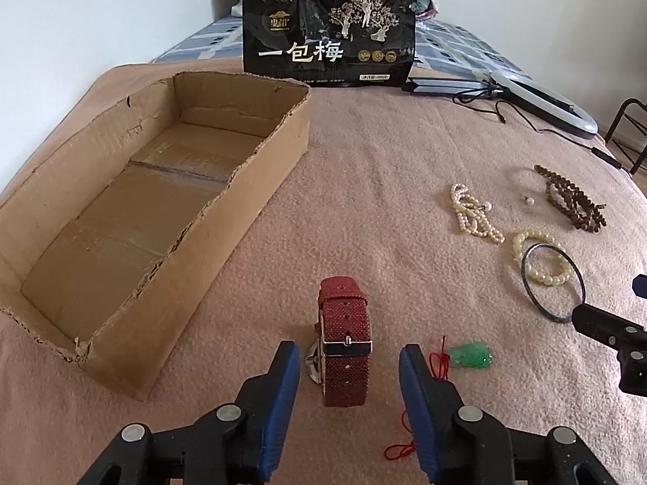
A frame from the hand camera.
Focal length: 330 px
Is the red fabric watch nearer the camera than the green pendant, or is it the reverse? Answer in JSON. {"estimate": "red fabric watch"}
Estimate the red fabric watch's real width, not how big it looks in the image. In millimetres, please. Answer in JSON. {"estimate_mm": 20}
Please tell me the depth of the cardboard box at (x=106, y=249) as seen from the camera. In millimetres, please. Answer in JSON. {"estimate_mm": 189}
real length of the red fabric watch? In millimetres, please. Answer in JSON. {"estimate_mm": 60}
